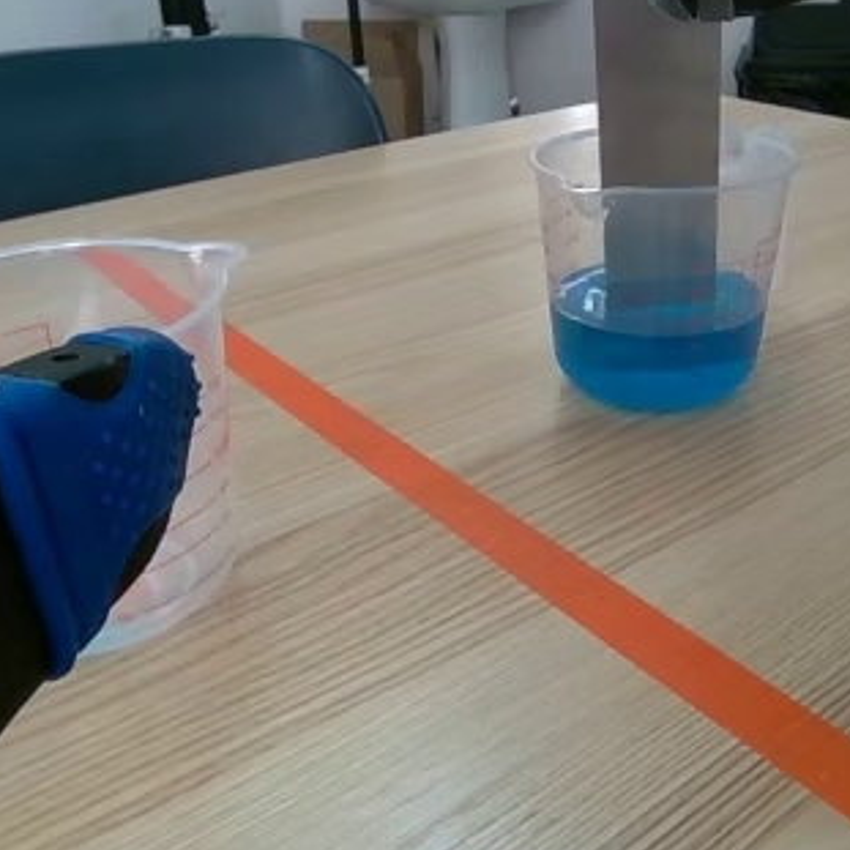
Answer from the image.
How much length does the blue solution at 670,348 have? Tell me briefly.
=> The actual length of the blue solution at 670,348 is close to 7.3 centimetres.
